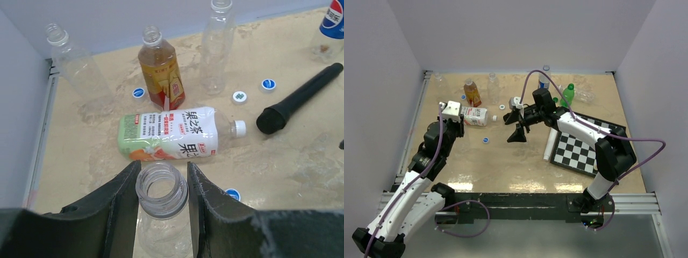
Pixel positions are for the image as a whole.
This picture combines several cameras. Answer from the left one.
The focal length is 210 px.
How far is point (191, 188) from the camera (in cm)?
10.5
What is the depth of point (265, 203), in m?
0.349
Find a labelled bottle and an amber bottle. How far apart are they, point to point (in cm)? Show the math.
Labelled bottle: at (172, 134), depth: about 34.9 cm
Amber bottle: at (161, 73), depth: about 35.9 cm
Gap across the image: about 10.6 cm
Depth gap = 35.9 - 34.9 = 1.0 cm
Straight-line distance = sqrt(gap across the image^2 + depth gap^2) = sqrt(10.6^2 + 1.0^2) = 10.6 cm
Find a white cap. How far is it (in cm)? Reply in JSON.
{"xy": [239, 127], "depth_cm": 36.5}
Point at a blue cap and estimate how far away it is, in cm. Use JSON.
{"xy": [138, 92], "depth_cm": 48.5}
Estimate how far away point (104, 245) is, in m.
0.066
